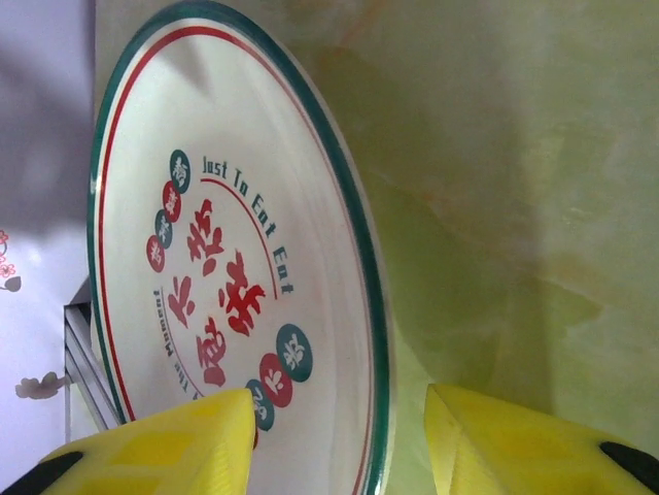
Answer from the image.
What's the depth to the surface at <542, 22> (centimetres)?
about 7 centimetres
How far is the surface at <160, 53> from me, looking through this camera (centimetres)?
about 14 centimetres
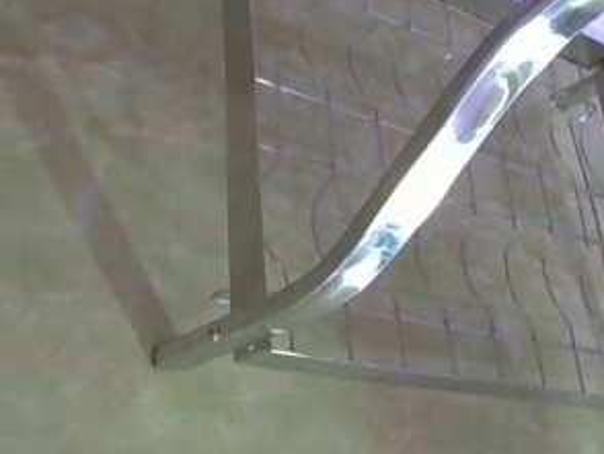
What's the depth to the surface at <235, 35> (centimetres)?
about 42 centimetres
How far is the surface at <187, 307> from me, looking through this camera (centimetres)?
about 42 centimetres
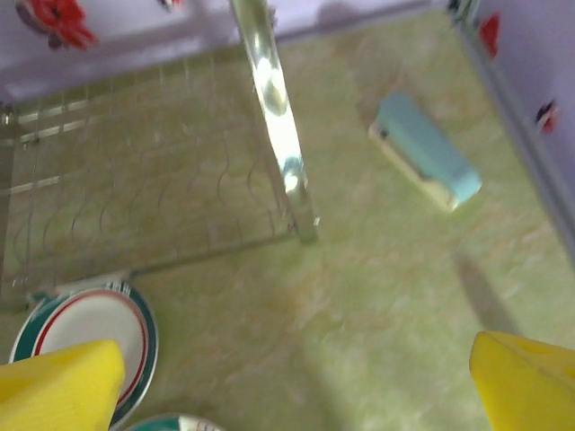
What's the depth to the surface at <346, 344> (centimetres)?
about 38 centimetres
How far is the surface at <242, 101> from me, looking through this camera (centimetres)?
about 52 centimetres
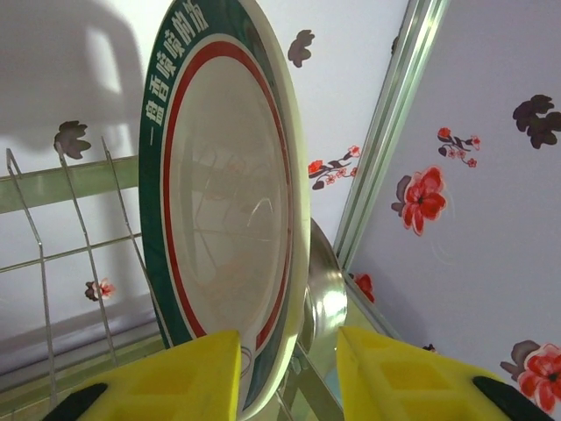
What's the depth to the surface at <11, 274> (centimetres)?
about 40 centimetres
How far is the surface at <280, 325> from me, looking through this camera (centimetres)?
about 10 centimetres
